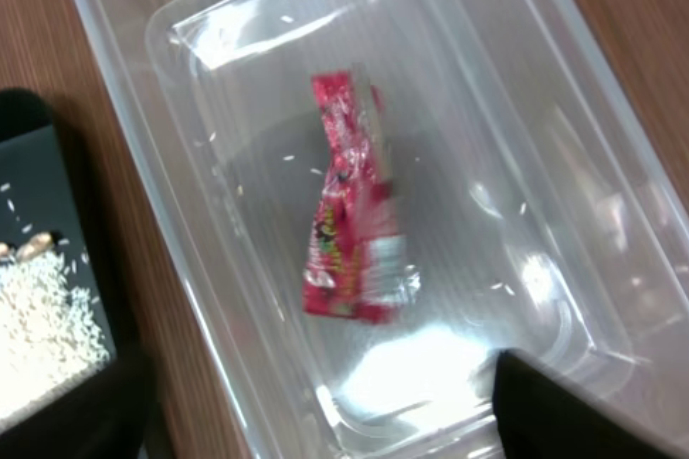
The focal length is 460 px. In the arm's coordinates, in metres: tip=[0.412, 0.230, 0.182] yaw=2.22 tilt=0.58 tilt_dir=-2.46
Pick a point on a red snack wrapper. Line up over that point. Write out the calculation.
Red snack wrapper: at (355, 265)
Going straight down, the gripper lands at: (328, 309)
Offset right in the image ≈ 0.012 m
Offset up in the image ≈ 0.021 m
Image right, in the arm's axes = (cos(yaw), sin(yaw)) = (cos(2.22), sin(2.22)) = (-0.605, 0.797)
Image up, in the arm's axes = (-sin(yaw), cos(yaw)) = (-0.797, -0.605)
Move = offset right × image right + offset up × image up = 0.012 × (-0.605, 0.797) + 0.021 × (-0.797, -0.605) = (-0.024, -0.003) m
Goal = tip + move = (0.412, 0.230) + (-0.024, -0.003) = (0.388, 0.227) m
Length of the move = √((-0.024)² + (-0.003)²) = 0.024 m
Already lined up (within 0.02 m)? 0.024 ≥ 0.02, so no
